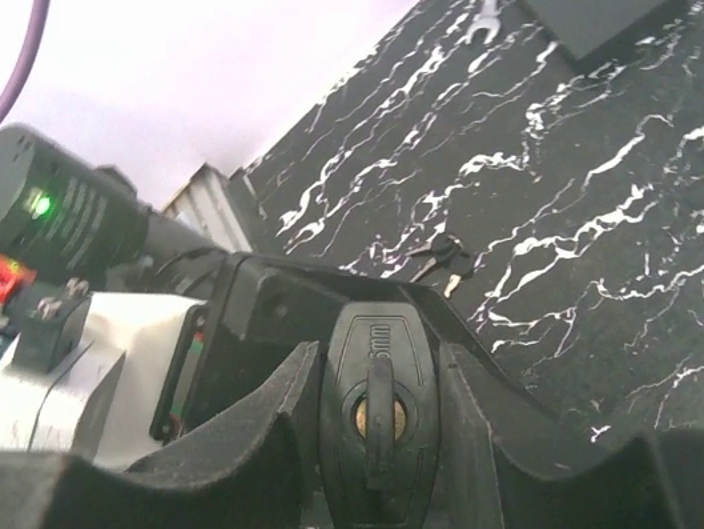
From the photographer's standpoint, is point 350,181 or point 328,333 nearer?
point 328,333

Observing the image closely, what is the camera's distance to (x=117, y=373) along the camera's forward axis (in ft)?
0.569

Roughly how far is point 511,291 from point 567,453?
403 millimetres

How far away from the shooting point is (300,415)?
109 mm

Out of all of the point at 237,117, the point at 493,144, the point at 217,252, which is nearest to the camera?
the point at 217,252

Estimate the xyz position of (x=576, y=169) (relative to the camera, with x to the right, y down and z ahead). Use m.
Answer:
(0.188, -0.079, 0.473)

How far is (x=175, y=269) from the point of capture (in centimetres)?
24.0

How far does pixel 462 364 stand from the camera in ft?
0.396

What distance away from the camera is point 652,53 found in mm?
477

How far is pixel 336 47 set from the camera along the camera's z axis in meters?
0.748

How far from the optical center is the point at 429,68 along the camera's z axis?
24.70 inches

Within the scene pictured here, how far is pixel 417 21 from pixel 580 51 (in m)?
0.239

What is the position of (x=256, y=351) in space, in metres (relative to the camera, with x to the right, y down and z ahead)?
(-0.031, 0.028, 0.187)

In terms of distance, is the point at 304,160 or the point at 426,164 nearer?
the point at 426,164

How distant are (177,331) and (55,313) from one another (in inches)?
1.57

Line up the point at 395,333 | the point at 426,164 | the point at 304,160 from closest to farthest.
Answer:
the point at 395,333, the point at 426,164, the point at 304,160

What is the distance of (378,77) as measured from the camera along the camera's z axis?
2.195 ft

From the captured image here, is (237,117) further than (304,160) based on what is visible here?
Yes

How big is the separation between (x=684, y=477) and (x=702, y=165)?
0.458 m

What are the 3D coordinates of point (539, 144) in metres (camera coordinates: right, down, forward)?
(0.167, -0.106, 0.504)

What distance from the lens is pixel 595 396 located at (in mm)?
391

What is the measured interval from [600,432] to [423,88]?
39.6 cm

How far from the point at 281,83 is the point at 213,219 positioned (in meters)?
0.194
